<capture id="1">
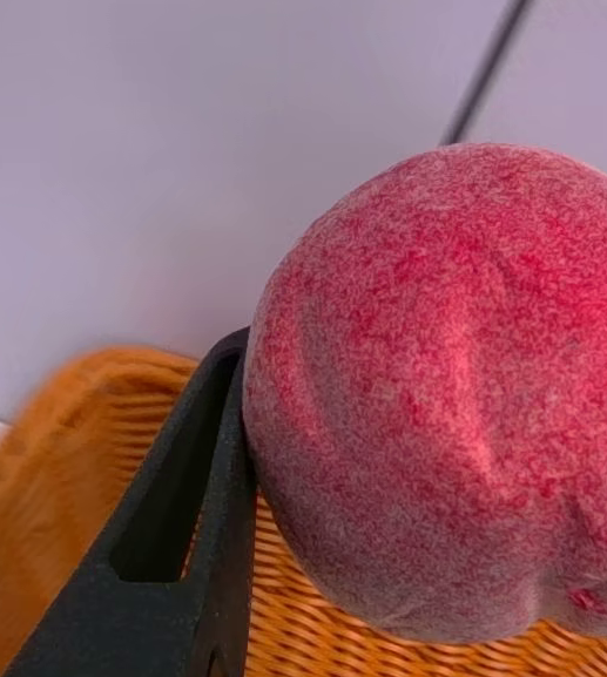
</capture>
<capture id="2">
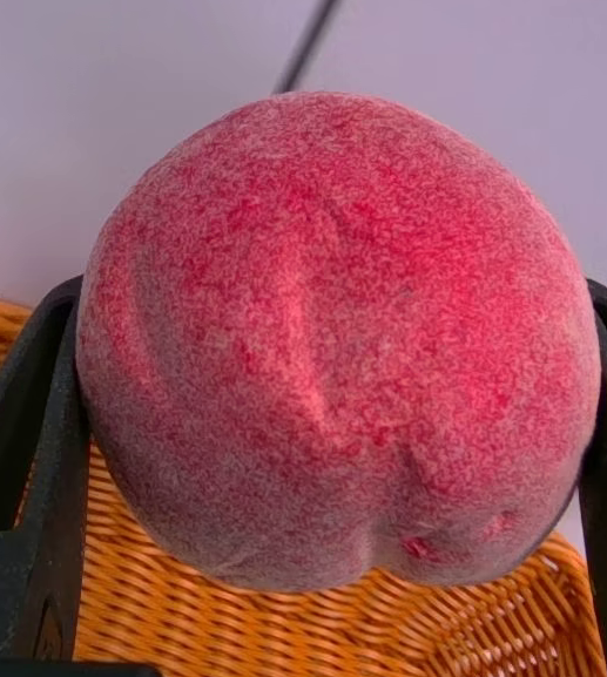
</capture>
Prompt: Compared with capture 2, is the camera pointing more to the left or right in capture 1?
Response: left

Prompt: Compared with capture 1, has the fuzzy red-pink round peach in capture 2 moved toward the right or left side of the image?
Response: left

